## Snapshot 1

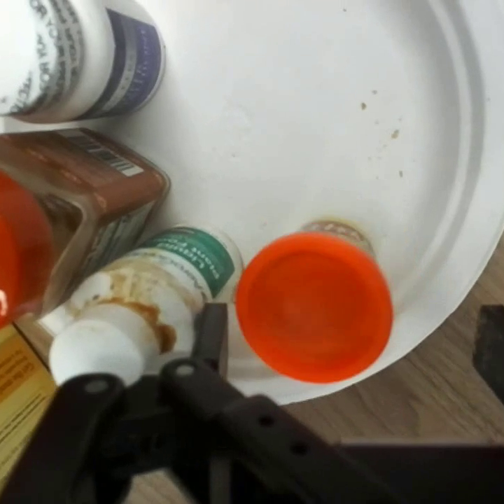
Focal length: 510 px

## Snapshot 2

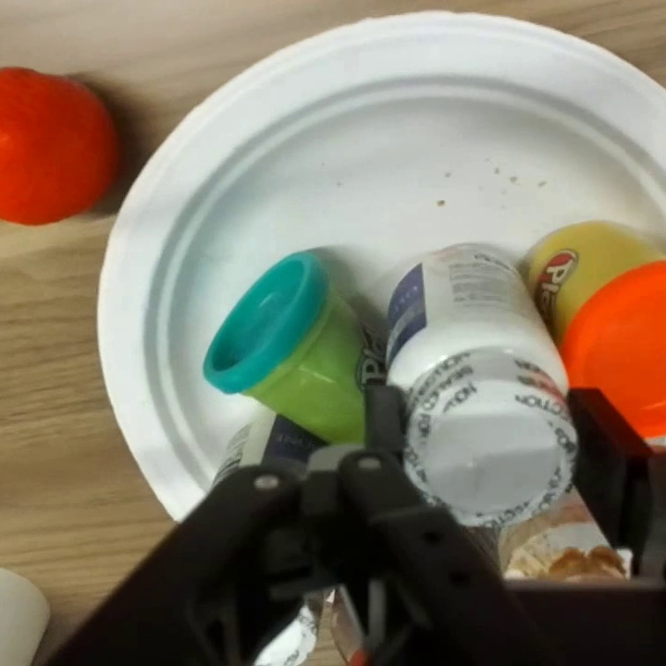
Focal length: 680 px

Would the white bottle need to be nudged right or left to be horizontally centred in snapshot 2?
left
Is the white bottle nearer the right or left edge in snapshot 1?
left
